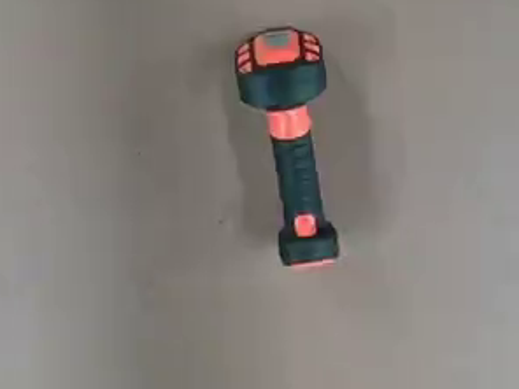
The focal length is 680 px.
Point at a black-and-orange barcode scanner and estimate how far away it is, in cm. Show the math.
Position in the image: (279, 62)
Edge pixels: (277, 28), (294, 266)
Size in pixels = sqrt((294 - 277)**2 + (266 - 28)**2) = 239 px
Physical size ~ 18.8 cm
Distance = focal length * physical size / size in pixels = 680 * 18.8 / 239 = 53.5 cm
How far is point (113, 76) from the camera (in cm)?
59.5
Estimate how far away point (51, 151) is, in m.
0.604
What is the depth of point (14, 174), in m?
0.608
